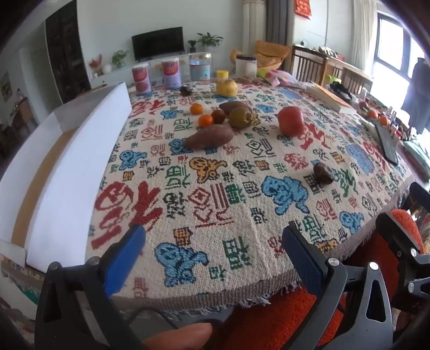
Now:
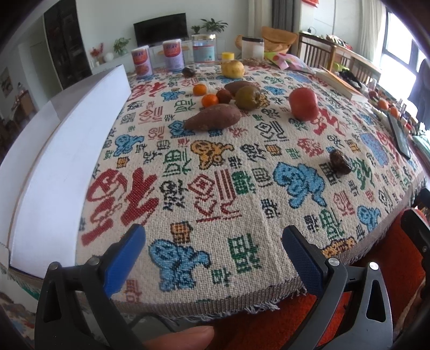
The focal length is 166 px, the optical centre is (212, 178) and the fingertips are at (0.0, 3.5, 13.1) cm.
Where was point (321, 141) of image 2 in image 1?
[306, 155]
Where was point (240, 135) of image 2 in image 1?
[233, 153]
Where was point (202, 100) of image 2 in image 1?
[199, 120]
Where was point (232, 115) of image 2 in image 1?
[226, 135]
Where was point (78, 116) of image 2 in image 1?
[86, 134]
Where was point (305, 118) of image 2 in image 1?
[292, 134]
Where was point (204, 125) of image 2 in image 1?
[201, 144]
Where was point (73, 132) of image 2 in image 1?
[82, 149]
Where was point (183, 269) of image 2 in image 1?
[185, 267]
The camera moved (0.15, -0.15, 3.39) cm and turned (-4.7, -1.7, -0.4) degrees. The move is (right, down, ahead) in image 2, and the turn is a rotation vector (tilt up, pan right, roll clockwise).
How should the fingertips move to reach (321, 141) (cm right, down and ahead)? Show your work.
Same point in image 1: (306, 155)
Lens distortion: too large to triangulate
Depth ≈ 24.3 cm
Right of the camera ≈ 19.1 cm
Down from the camera ≈ -6.5 cm
From the fingertips = (right, down, depth) - fingertips = (19.1, -6.5, 24.3) - (0.0, 3.5, 13.1) = (19.1, -10.0, 11.2) cm
Between the fingers? no
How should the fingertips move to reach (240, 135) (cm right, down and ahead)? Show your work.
Same point in image 1: (233, 153)
Lens distortion: small
Corrected for the turn = (233, 153) rotated by (4.7, 1.7, 0.4) degrees = (239, 139)
Parallax in y = 139 - 135 = 4 px, too small to triangulate
Depth ≈ 25.2 cm
Right of the camera ≈ 4.4 cm
Down from the camera ≈ -6.6 cm
From the fingertips = (right, down, depth) - fingertips = (4.4, -6.6, 25.2) - (0.0, 3.5, 13.1) = (4.4, -10.1, 12.1) cm
Between the fingers? no
